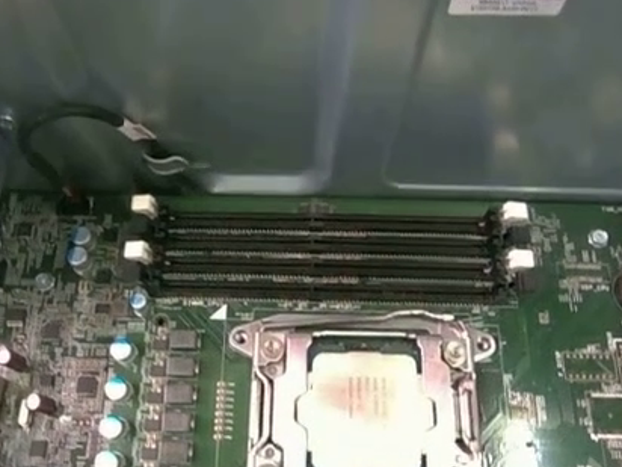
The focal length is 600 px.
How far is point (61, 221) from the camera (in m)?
0.256
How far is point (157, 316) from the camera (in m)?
0.240
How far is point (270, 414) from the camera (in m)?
0.221
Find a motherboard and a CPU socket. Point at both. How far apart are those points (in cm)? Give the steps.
Motherboard: pixel (508, 377), depth ≈ 22.9 cm
CPU socket: pixel (363, 401), depth ≈ 21.9 cm
Offset across the image ≈ 5.8 cm
Depth offset = 22.9 − 21.9 = 1.0 cm
Straight-line distance = √(offset across the image² + depth offset²) = √(5.8² + 1.0²) = 5.9 cm
